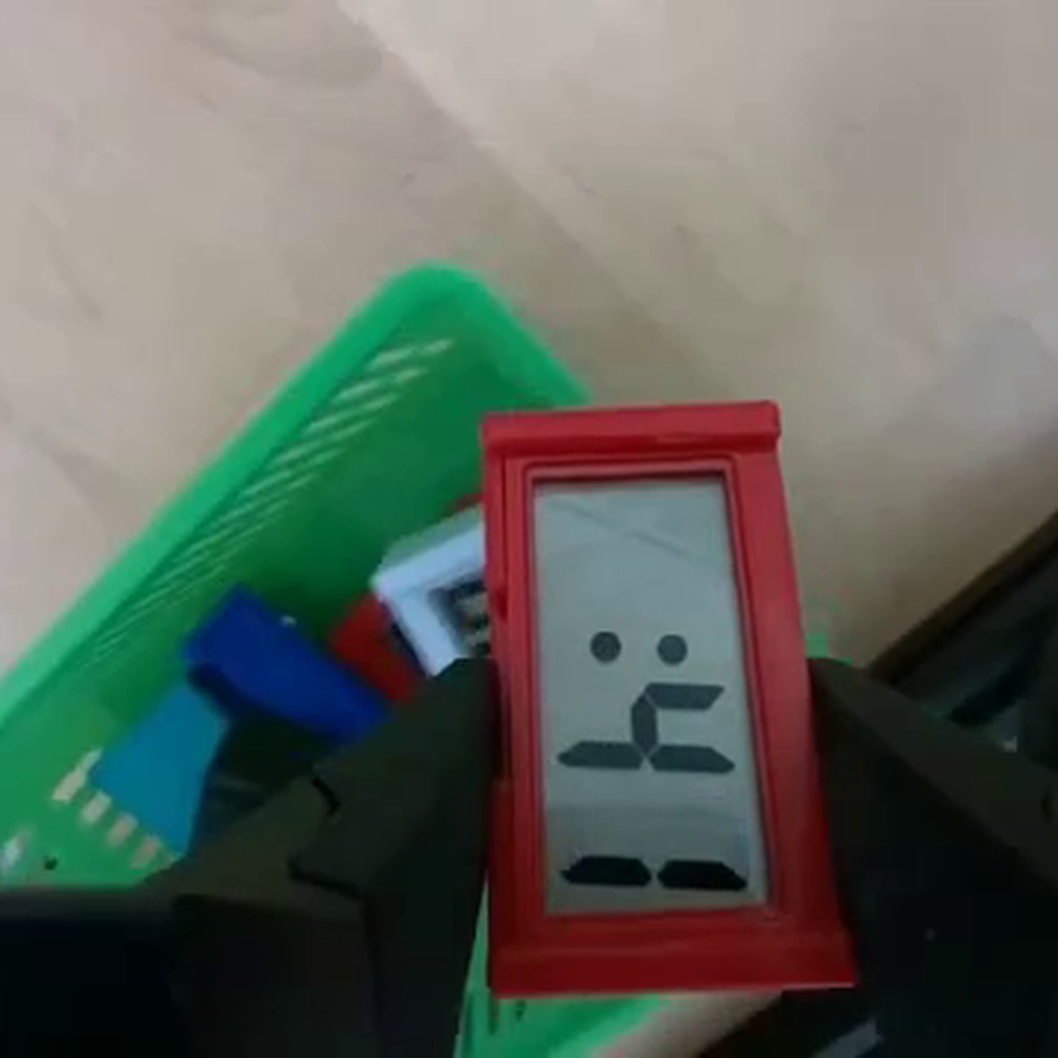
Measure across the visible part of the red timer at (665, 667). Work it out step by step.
Actual size ~ 6.2 cm
Endpoints: (659, 408), (673, 987)
Size in the image = sqrt((673 - 659)**2 + (987 - 408)**2) = 579 px
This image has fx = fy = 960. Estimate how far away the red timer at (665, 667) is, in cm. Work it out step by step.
Distance from the camera = focal length * actual size / size in the image = 960 * 6.2 / 579 = 10.3 cm
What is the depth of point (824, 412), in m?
0.19
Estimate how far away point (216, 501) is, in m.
0.14
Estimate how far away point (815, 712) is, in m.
0.10
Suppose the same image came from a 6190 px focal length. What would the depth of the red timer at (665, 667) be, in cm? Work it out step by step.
Distance from the camera = focal length * actual size / size in the image = 6190 * 6.2 / 579 = 66.3 cm
